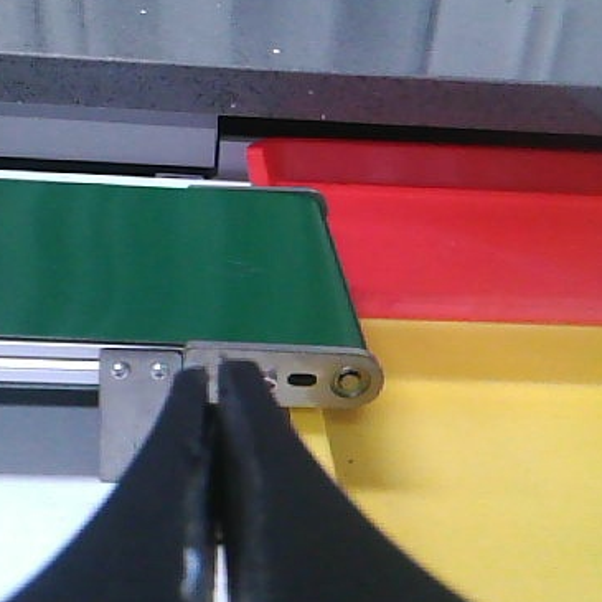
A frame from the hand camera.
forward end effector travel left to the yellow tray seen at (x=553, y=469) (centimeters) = 20.4
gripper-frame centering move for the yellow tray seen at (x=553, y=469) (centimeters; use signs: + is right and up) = 14.9, -16.7
